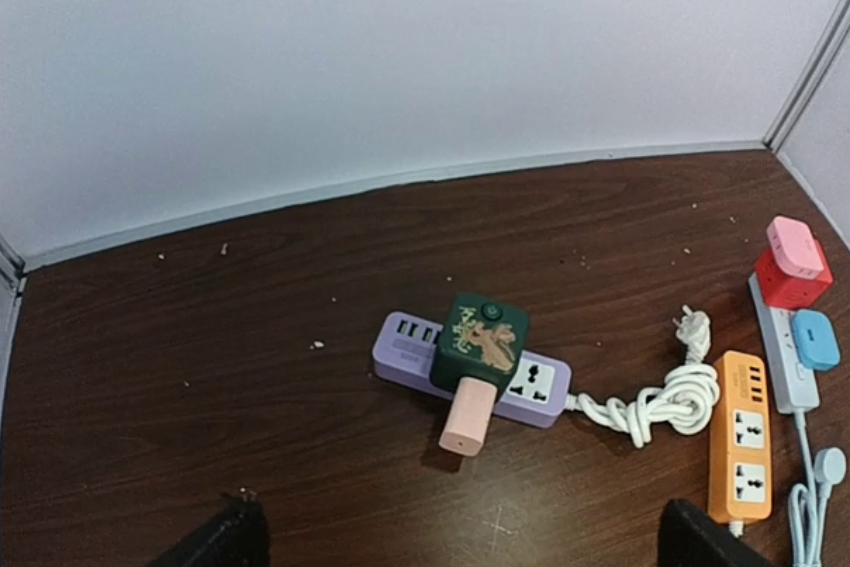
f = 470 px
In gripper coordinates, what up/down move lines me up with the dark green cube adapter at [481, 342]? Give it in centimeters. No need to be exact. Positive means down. 8
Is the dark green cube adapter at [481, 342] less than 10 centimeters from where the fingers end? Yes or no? No.
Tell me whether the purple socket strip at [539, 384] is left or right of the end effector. right
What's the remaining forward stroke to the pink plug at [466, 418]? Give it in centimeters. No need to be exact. 17
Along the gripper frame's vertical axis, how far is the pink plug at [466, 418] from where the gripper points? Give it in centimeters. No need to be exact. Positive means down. 11
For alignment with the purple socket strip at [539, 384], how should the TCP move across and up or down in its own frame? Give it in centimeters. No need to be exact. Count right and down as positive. (6, 14)
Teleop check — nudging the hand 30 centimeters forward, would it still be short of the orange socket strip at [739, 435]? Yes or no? No.
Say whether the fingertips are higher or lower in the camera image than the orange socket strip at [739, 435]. Lower.
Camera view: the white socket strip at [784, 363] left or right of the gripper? right
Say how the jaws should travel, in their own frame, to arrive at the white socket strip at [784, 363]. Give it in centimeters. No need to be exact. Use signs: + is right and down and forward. (33, 15, 27)
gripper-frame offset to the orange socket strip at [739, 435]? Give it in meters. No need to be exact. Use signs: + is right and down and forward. (0.24, 0.18, 0.20)
